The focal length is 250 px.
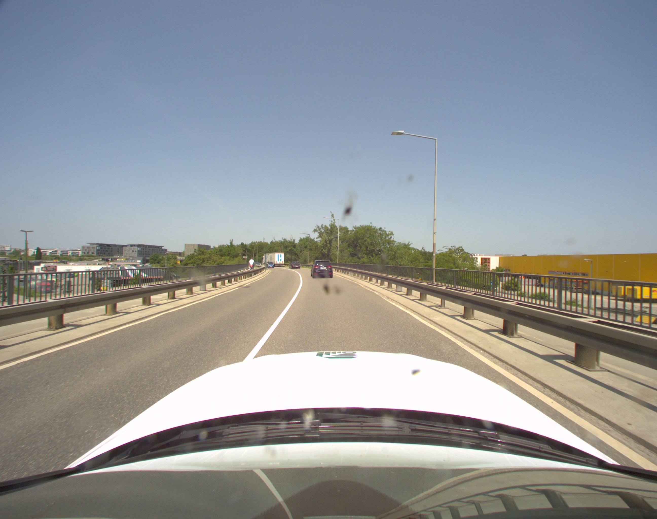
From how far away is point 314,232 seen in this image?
5375 centimetres

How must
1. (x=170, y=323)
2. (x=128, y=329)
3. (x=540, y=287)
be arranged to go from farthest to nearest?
1. (x=540, y=287)
2. (x=170, y=323)
3. (x=128, y=329)

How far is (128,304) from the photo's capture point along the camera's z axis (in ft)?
26.5

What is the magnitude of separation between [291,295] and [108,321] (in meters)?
6.08

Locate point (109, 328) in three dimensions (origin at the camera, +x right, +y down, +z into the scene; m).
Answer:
(-5.09, 1.58, 5.59)

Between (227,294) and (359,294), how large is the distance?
6.11 metres

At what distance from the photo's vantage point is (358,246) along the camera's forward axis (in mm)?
42475

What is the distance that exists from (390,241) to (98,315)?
40.4 meters

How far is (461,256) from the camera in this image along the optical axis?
48277mm

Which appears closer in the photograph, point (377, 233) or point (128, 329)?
point (128, 329)

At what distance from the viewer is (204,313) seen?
729 cm

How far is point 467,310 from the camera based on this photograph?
586cm

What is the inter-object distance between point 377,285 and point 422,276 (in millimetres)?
3134

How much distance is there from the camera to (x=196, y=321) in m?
6.31

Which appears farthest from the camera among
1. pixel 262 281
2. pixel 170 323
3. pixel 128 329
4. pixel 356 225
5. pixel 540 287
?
pixel 356 225

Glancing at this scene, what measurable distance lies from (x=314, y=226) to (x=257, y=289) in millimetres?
42866

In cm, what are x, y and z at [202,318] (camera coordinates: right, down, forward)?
(-350, 162, 661)

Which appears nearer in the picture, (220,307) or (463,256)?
(220,307)

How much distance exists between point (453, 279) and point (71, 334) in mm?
12889

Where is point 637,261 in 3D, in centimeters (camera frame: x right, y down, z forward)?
(9108, 97, 7363)

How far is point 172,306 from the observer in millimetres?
8231

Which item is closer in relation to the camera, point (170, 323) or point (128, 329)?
point (128, 329)

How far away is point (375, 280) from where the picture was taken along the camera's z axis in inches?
667
